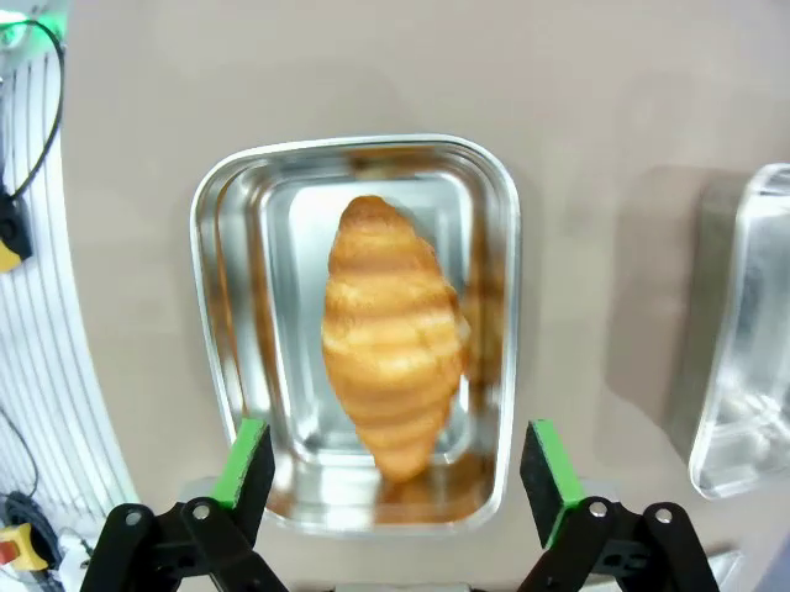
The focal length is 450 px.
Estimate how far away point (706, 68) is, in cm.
17.8
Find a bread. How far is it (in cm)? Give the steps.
Position in the image: (391, 352)
Edge pixels: (321, 333), (467, 348)
Size in pixels = √((467 - 321)² + (348 - 333)²) = 147 px
Real size ≈ 6.6 cm
Depth = focal length × real size / size in pixels = 450 × 6.6 / 147 = 20.2 cm
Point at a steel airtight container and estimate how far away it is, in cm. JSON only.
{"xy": [236, 321], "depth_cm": 19.9}
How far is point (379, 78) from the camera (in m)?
0.195
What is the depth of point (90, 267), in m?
0.231
